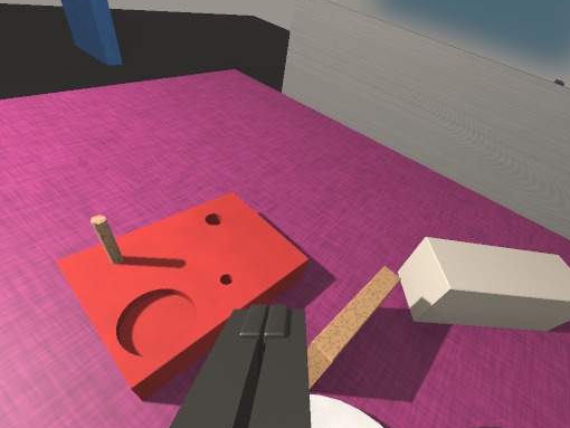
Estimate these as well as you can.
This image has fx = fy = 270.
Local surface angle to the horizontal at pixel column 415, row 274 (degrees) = 90
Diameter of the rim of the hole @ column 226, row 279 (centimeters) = 1
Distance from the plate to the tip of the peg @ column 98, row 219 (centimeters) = 5
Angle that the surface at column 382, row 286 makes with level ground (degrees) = 0
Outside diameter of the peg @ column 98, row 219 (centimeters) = 1
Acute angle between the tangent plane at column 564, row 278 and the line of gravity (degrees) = 90
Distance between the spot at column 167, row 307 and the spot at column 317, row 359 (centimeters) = 12
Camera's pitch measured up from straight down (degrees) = 48
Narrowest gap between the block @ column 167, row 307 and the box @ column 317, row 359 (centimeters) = 6
